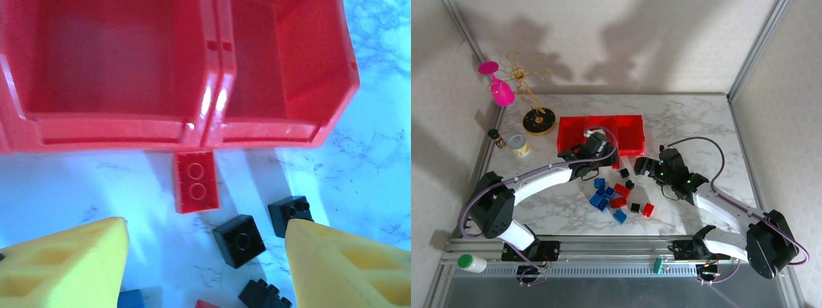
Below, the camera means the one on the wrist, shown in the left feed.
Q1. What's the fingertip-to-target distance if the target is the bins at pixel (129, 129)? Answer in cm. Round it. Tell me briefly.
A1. The bins at pixel (129, 129) sits 10 cm from the gripper's fingertips.

